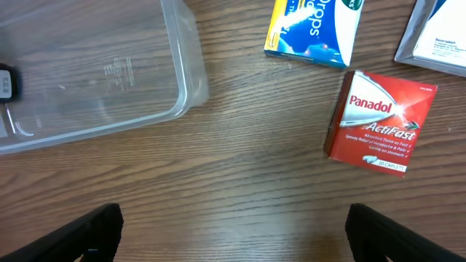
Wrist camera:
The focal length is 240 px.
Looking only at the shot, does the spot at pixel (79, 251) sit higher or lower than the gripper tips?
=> Lower
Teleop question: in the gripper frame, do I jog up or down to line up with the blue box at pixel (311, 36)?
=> Up
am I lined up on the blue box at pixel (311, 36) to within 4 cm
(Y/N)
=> N
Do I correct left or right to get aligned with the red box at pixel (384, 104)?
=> Right
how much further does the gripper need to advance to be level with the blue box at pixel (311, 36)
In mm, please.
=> 163 mm
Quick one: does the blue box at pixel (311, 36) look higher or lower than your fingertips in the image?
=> Higher
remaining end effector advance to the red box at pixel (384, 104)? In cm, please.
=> 13.3 cm
